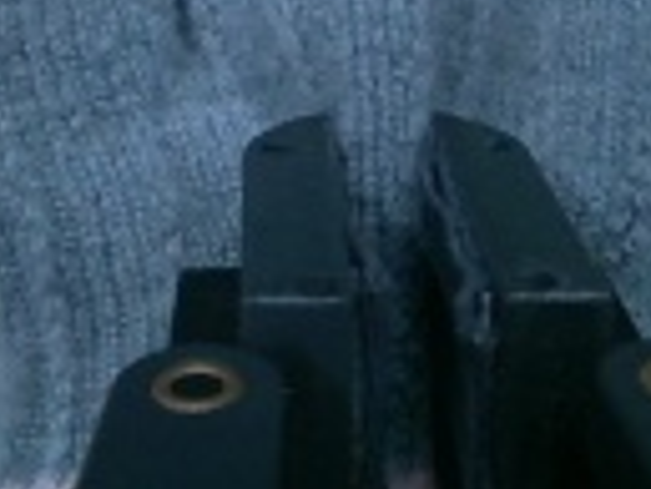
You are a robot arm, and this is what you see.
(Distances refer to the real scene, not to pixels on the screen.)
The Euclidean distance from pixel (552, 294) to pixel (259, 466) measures 1 inch.
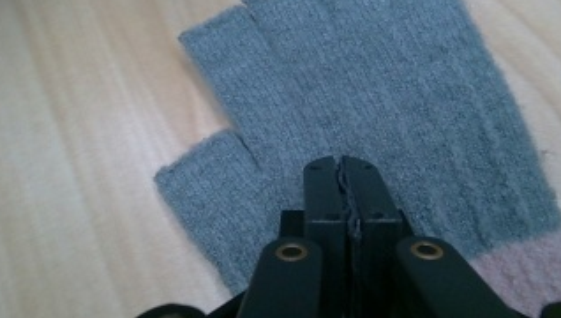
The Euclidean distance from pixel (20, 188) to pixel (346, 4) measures 5 inches.
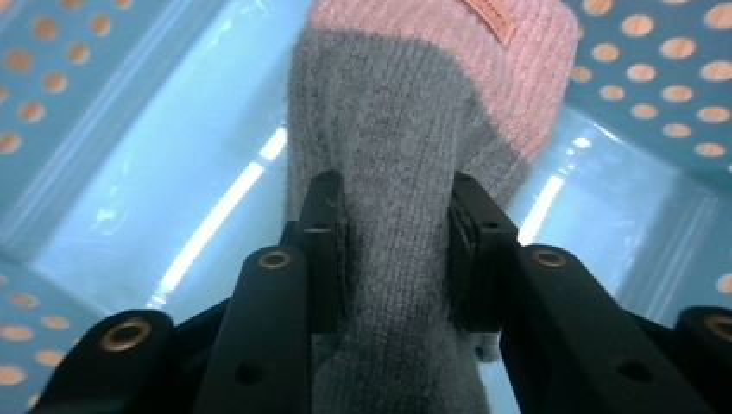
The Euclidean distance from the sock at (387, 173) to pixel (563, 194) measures 5 inches.
